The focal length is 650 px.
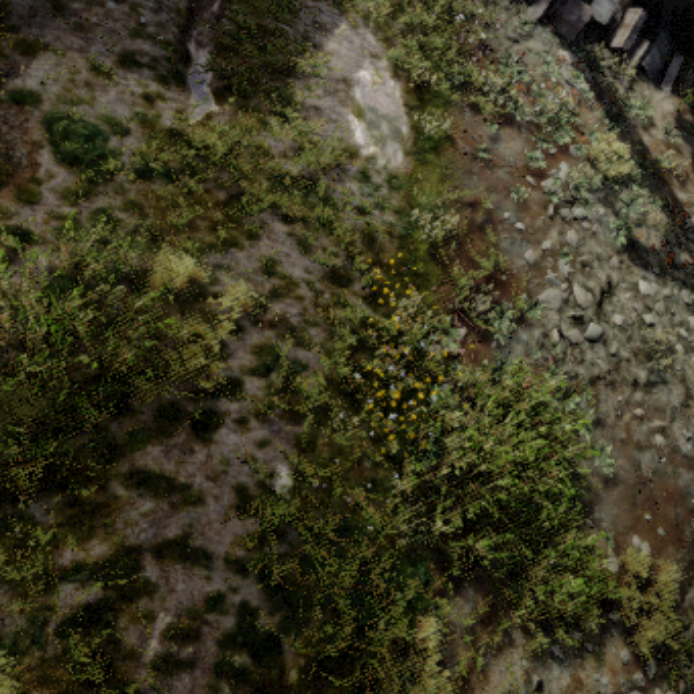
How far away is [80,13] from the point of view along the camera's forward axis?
5.84 meters

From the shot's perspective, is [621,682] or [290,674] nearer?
[290,674]

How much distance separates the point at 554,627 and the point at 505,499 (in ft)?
4.15

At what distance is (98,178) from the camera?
5.45 metres

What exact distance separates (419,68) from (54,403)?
4.88 meters

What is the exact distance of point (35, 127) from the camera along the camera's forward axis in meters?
5.42

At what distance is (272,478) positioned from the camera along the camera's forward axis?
512 centimetres

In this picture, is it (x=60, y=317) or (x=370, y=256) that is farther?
(x=370, y=256)

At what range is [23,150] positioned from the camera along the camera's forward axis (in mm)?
5332

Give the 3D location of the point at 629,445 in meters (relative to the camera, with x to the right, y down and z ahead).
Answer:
(2.84, 0.97, 6.29)

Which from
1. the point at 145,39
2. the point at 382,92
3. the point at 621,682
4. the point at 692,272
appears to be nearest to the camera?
the point at 621,682

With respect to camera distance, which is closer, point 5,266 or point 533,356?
point 5,266

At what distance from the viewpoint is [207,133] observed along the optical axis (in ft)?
19.3

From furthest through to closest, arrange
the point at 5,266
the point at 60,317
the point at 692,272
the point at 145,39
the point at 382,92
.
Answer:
the point at 692,272 > the point at 382,92 > the point at 145,39 > the point at 60,317 > the point at 5,266

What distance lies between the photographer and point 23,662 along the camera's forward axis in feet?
14.5

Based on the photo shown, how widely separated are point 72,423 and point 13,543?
785 mm

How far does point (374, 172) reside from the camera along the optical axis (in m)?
6.29

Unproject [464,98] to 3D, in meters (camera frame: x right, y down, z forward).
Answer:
(1.33, -2.78, 6.94)

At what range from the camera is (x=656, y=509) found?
20.2ft

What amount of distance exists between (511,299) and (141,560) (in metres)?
3.91

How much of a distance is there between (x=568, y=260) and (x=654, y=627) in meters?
3.57

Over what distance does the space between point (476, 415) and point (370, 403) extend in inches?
35.2

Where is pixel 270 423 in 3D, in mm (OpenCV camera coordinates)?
(-545, 561, 5249)
